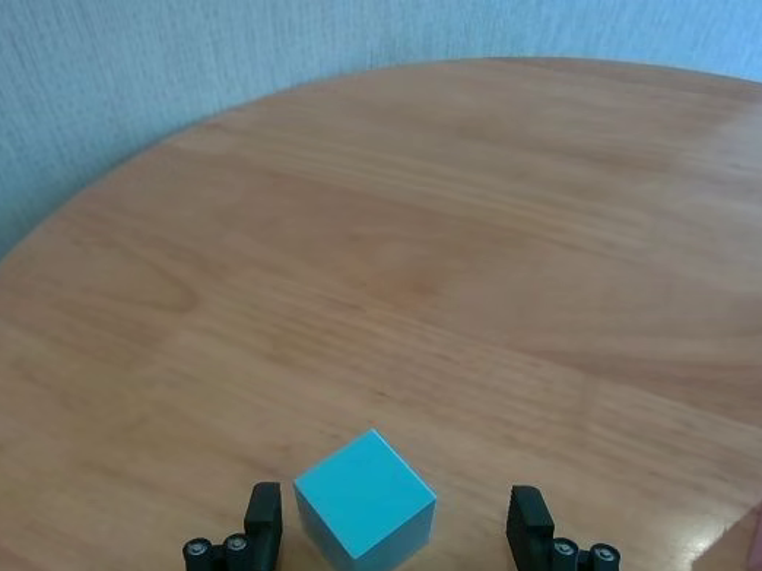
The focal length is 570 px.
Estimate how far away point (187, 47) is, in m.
0.34
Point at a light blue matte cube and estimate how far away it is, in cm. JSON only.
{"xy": [364, 504], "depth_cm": 15.9}
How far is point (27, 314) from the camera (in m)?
0.25
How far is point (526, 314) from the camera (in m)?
0.25
